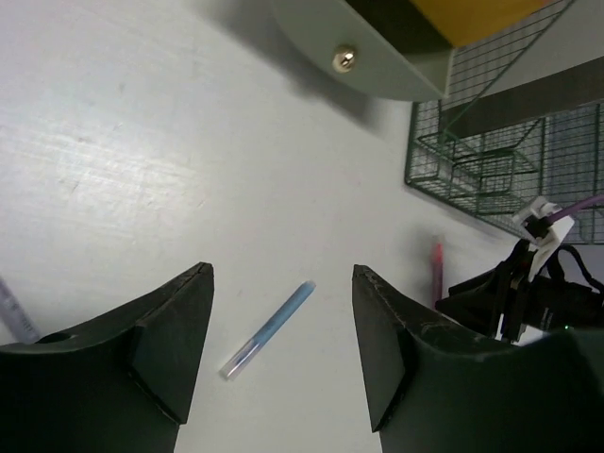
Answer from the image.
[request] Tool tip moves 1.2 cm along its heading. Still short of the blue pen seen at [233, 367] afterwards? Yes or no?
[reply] Yes.
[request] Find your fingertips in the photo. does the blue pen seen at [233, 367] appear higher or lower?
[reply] Lower.
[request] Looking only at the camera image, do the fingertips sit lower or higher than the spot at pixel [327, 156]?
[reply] Lower.
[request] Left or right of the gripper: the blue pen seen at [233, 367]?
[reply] Left.
